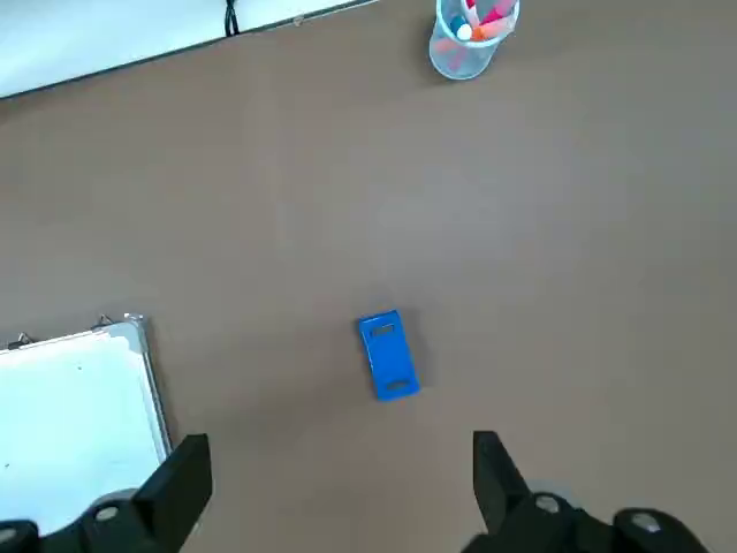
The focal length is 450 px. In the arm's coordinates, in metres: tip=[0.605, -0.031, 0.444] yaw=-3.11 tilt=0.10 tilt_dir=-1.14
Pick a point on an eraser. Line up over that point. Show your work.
Eraser: at (388, 356)
Spot straight below the gripper: (377, 315)
Offset right in the picture ~ 0.013 m
Offset up in the picture ~ -0.051 m
Picture right, in the arm's axes = (cos(yaw), sin(yaw)) = (cos(-3.11), sin(-3.11)) = (-1.000, -0.032)
Picture up, in the arm's axes = (-sin(yaw), cos(yaw)) = (0.032, -1.000)
Move = offset right * picture right + offset up * picture up = 0.013 * (-1.000, -0.032) + (-0.051) * (0.032, -1.000) = (-0.015, 0.051) m
New position = tip + move = (0.605, -0.031) + (-0.015, 0.051) = (0.590, 0.020) m
Distance to move = sqrt((-0.015)**2 + 0.051**2) = 0.053 m
Lined up to begin with (within 0.02 m)? 0.053 >= 0.02, so no
